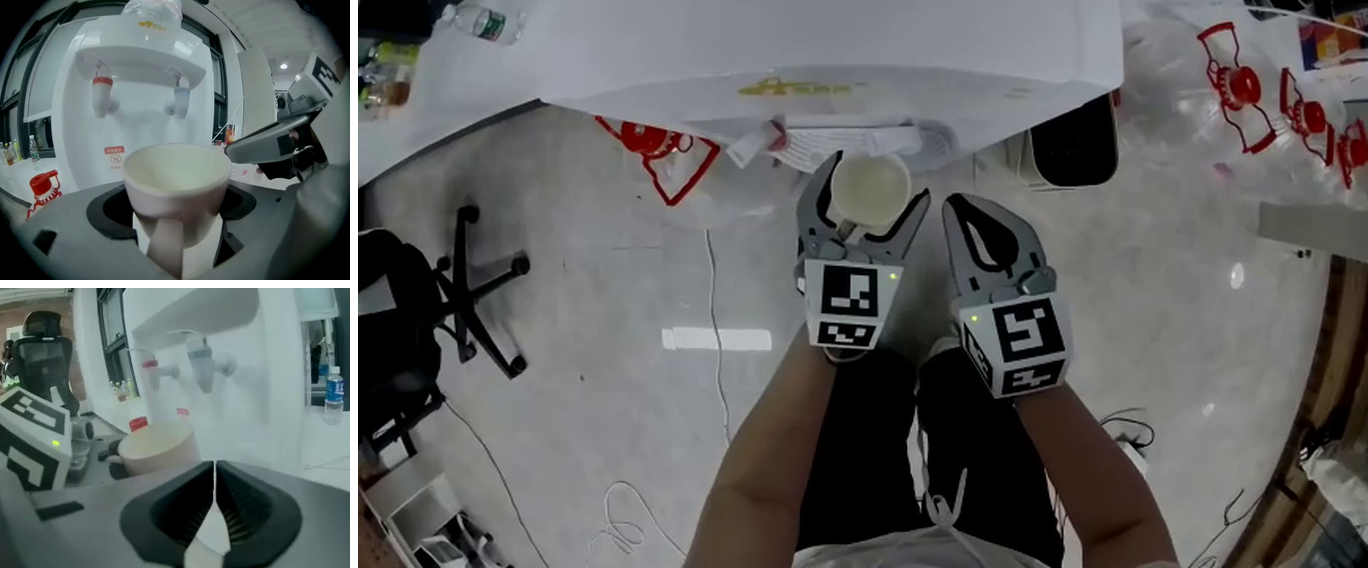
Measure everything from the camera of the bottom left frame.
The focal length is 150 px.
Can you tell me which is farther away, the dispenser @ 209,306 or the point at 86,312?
point at 86,312
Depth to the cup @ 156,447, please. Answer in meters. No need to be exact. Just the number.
0.16
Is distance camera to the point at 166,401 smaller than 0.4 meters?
yes
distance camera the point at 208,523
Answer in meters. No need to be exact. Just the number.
0.32
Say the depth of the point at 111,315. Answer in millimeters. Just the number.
1608
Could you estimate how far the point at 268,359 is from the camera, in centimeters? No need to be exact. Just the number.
9
